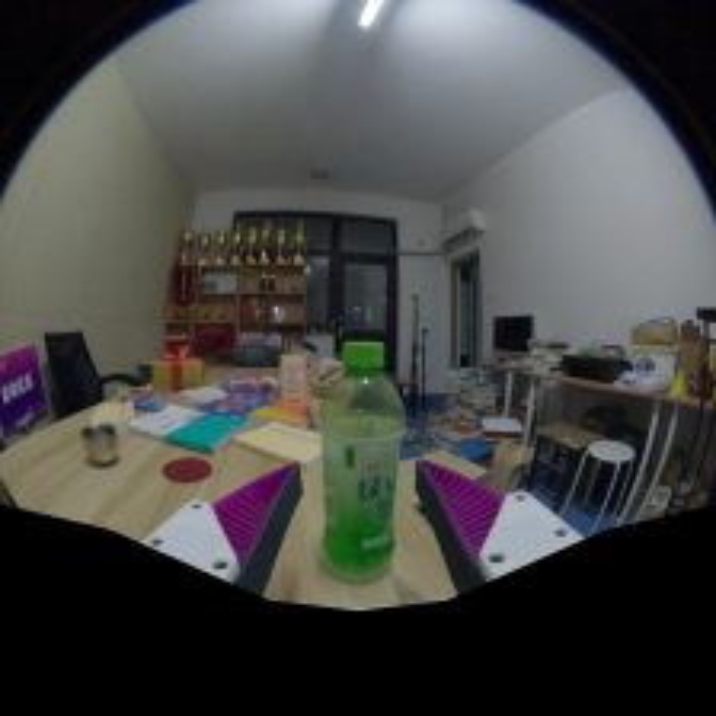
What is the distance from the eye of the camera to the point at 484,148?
2109mm

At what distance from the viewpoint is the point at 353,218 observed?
3516 millimetres

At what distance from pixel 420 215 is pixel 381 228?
0.671m

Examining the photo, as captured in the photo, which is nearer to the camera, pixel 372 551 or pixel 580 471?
pixel 372 551

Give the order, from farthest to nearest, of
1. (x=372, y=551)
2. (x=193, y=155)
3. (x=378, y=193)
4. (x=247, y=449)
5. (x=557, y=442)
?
(x=378, y=193)
(x=193, y=155)
(x=557, y=442)
(x=247, y=449)
(x=372, y=551)

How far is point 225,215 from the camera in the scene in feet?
10.196

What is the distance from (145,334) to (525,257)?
12.979 ft

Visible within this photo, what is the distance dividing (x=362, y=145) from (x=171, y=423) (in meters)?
3.064

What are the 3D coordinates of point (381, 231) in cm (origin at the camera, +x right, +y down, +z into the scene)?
(31.0, -174.5, 363.5)

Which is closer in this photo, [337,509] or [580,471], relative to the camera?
[337,509]

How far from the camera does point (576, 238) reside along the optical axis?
1.501m

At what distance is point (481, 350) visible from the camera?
3.088 metres

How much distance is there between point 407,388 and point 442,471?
3.660m

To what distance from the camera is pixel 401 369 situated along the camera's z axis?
378.6cm

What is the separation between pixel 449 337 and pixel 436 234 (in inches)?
61.16

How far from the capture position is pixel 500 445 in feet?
5.571

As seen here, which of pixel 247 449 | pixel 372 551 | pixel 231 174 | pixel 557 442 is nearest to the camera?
pixel 372 551

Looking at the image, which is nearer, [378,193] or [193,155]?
[193,155]

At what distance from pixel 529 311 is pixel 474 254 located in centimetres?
125.1

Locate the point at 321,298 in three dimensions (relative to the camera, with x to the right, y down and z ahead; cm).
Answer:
(-49.2, -73.5, 349.5)

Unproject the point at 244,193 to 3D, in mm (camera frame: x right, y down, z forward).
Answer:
(-1595, -2257, 3138)

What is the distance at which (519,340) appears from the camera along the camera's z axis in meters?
2.338

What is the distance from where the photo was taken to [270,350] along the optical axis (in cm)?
243.0
